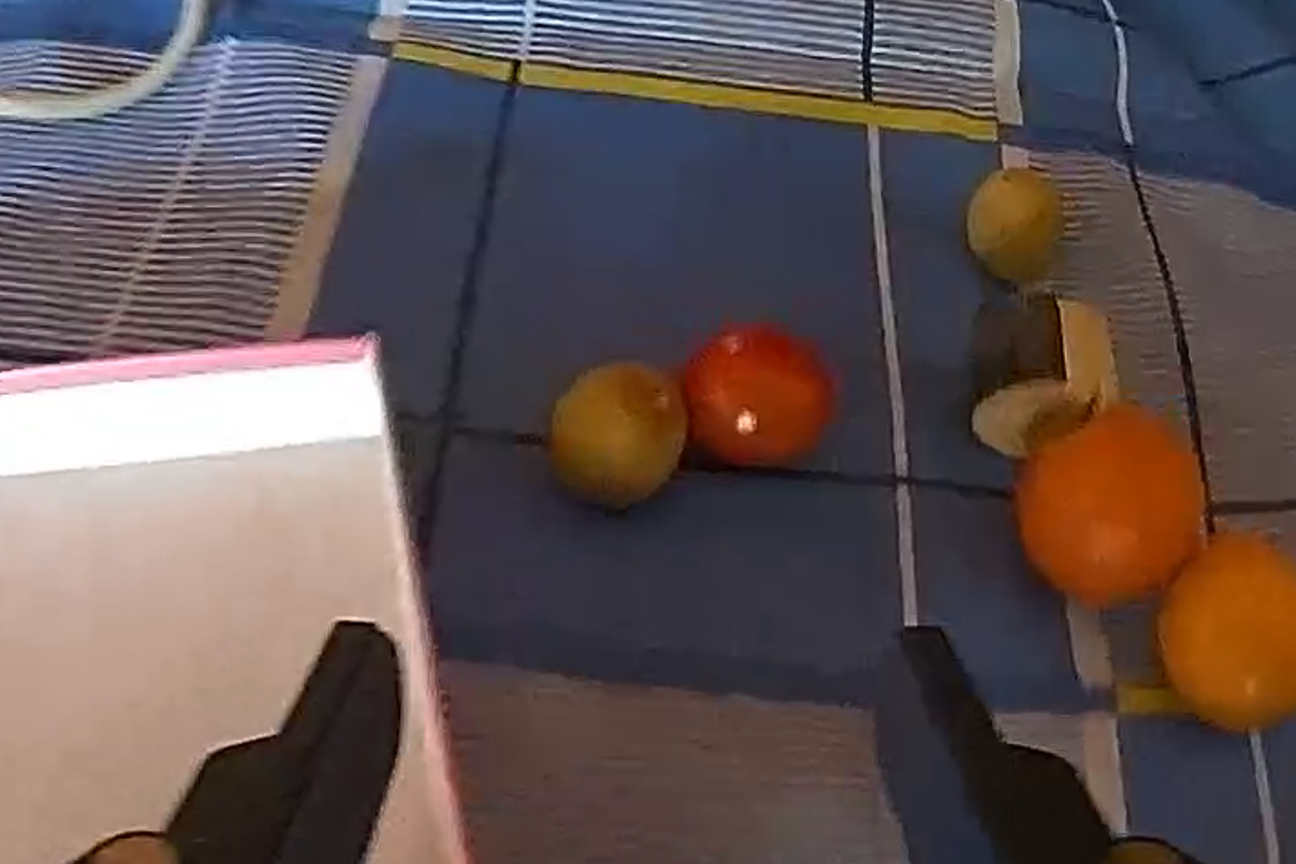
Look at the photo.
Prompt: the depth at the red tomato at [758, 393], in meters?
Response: 0.217 m from the camera.

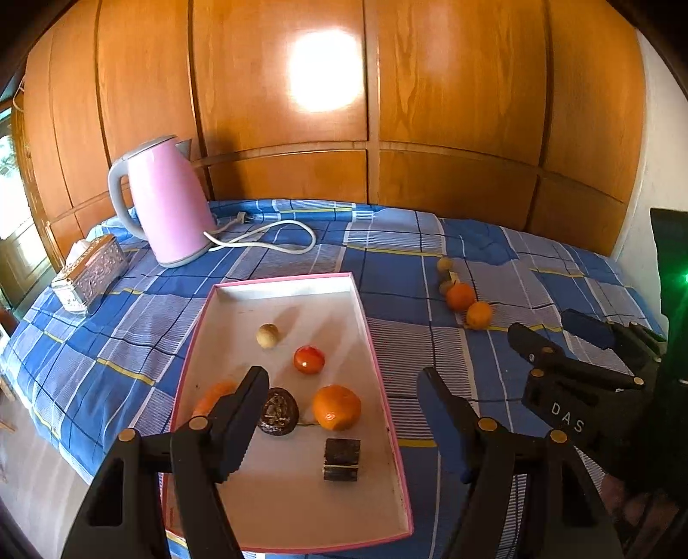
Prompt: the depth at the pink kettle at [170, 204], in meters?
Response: 0.370 m from the camera.

